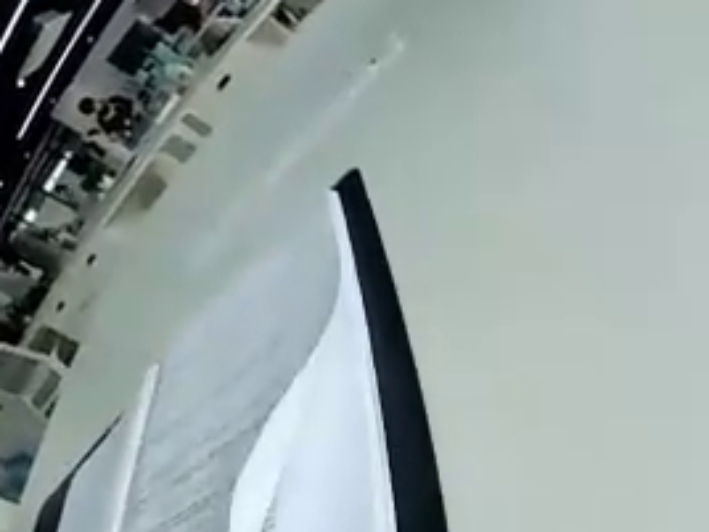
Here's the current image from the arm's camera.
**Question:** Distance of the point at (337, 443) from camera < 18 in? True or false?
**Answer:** true

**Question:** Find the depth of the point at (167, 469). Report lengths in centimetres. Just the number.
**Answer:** 26.2

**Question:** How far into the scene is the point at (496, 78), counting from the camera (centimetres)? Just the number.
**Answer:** 27.1

